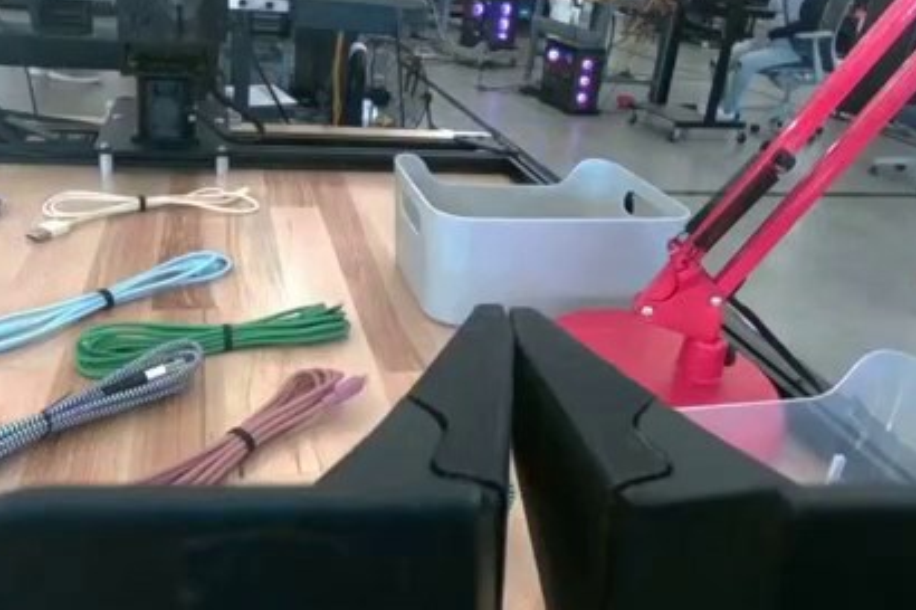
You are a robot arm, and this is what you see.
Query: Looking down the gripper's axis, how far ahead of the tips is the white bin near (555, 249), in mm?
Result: Around 340 millimetres forward.
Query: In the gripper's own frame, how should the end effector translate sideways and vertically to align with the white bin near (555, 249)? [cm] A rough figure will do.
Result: You'd move 6 centimetres right and 13 centimetres down.
